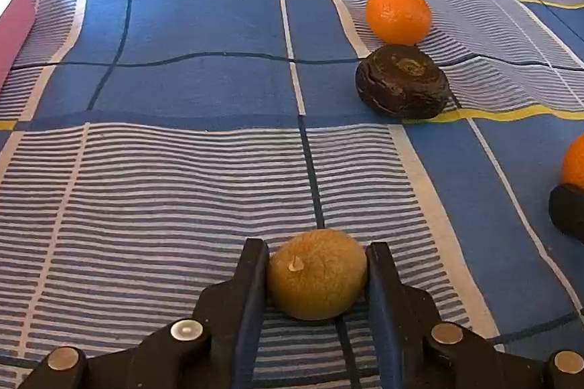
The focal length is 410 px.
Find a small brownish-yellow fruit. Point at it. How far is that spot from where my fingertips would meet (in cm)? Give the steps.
Where the fingertips would meet: at (312, 252), depth ≈ 13.1 cm
Small brownish-yellow fruit: at (315, 274), depth ≈ 10.2 cm
Ahead = object depth − fingertip depth = 10.2 − 13.1 = -2.9 cm
Right of the fingertips ≈ 0.1 cm
Down from the fingertips ≈ -0.2 cm
Distance = √(ahead² + right² + down²) = √((-2.9)² + 0.1² + (-0.2)²) = 2.9 cm
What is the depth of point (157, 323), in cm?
10.0
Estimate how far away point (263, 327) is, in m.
0.103
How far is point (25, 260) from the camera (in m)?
0.105
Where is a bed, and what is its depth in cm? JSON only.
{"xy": [197, 189], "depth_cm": 13.8}
